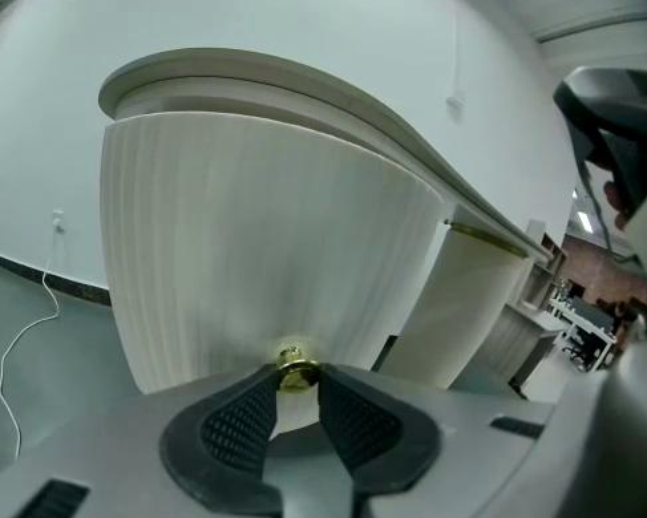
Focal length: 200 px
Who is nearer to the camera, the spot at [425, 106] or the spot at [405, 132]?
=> spot at [405, 132]
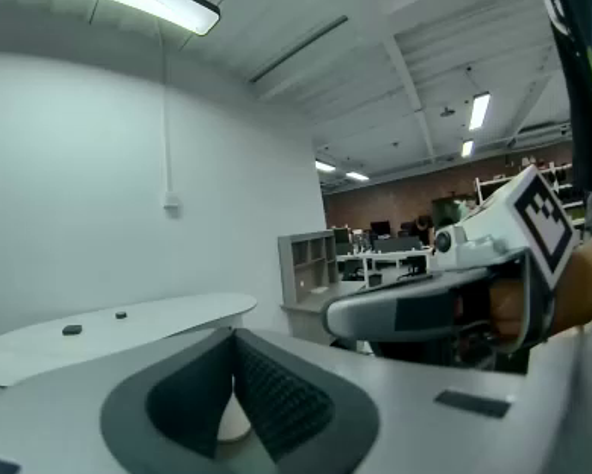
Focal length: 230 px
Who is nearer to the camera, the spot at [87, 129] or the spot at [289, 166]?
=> spot at [87, 129]
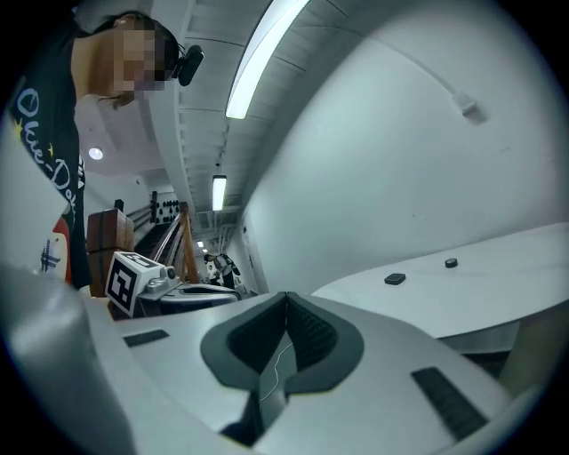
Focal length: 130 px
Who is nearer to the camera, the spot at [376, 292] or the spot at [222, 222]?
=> spot at [376, 292]
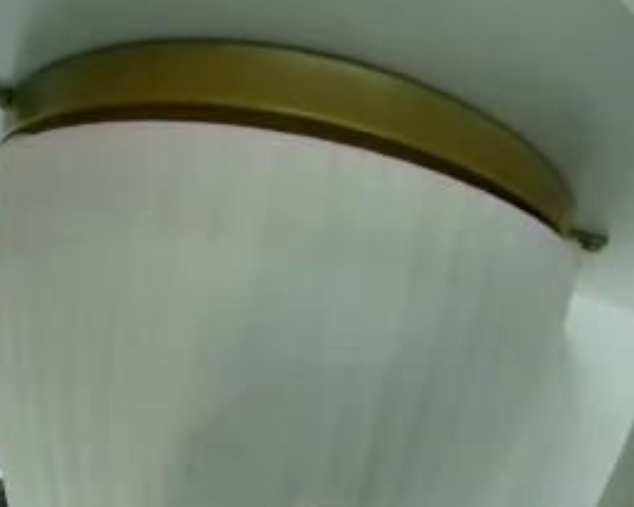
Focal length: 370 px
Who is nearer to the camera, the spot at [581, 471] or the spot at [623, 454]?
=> spot at [623, 454]
